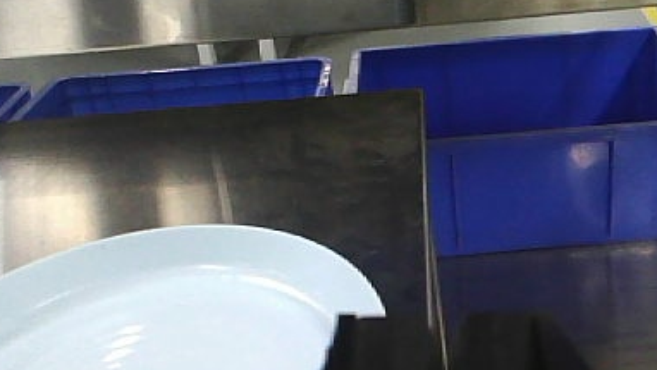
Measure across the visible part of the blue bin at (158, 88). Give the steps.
Physical size ≈ 38.2 cm
Edges: (33, 99), (328, 75)
Apparent size = √((328 − 33)² + (99 − 75)²) = 296 px
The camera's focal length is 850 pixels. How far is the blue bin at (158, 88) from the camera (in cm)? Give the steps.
Distance = focal length × physical size / apparent size = 850 × 38.2 / 296 = 109.7 cm
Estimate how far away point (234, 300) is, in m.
0.35
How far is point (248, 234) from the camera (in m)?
0.36
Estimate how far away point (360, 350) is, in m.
0.10
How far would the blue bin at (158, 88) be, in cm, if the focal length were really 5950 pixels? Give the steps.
Distance = focal length × physical size / apparent size = 5950 × 38.2 / 296 = 767.9 cm
